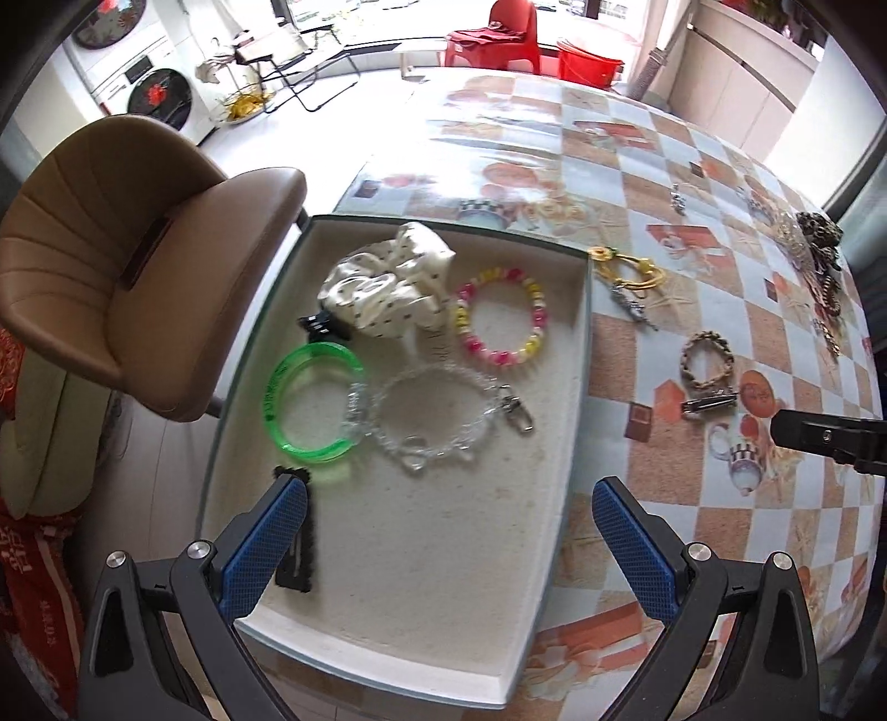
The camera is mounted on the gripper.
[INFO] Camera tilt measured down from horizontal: 69 degrees
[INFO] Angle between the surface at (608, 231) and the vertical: 90 degrees
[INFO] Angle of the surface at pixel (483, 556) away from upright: 88 degrees
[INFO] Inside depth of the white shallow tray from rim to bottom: 1 inch
